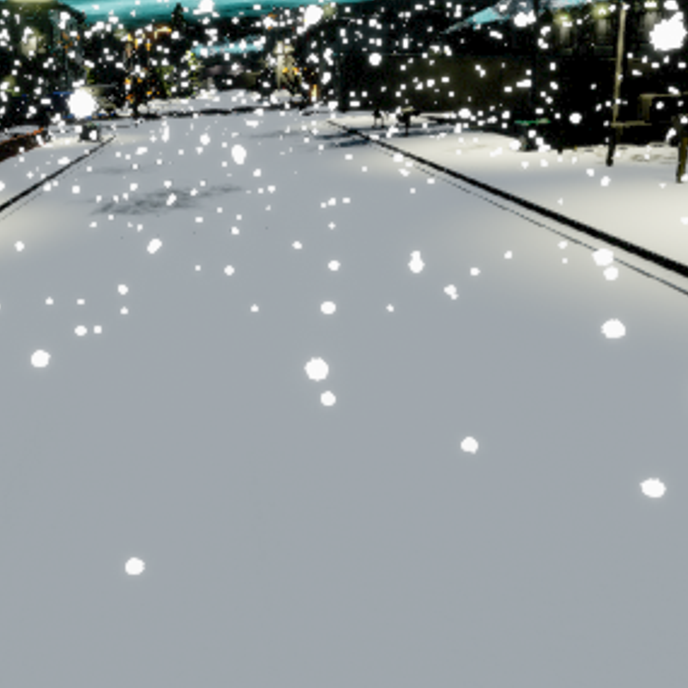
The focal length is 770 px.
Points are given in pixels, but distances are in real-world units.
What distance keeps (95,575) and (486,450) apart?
4260mm

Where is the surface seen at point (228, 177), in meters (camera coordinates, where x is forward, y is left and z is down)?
(30.23, 4.73, -6.68)

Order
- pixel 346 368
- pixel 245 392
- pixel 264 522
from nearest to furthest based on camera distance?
pixel 264 522 → pixel 245 392 → pixel 346 368

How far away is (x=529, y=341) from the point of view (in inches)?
463

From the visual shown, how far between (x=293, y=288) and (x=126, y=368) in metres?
4.60

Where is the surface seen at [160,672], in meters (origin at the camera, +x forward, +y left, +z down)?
(5.37, 1.30, 2.28)

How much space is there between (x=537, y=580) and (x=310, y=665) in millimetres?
2026

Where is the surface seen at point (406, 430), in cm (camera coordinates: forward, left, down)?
(900, -62, 95)

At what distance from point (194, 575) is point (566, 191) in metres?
18.3

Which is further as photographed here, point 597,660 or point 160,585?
point 160,585

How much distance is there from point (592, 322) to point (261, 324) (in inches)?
196

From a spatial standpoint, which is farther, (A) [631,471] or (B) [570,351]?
(B) [570,351]

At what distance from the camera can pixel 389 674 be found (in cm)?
551

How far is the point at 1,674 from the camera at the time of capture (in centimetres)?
524

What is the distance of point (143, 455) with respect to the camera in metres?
8.35

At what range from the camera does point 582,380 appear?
34.1ft

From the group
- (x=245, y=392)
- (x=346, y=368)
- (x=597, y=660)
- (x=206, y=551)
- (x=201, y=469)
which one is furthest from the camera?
(x=346, y=368)

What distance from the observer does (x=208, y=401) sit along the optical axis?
31.8ft

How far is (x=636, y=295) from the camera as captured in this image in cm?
1384

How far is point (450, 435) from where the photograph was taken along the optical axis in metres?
8.90

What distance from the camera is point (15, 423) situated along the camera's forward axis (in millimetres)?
9039

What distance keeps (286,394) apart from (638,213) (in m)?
12.1

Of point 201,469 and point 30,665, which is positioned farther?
point 201,469
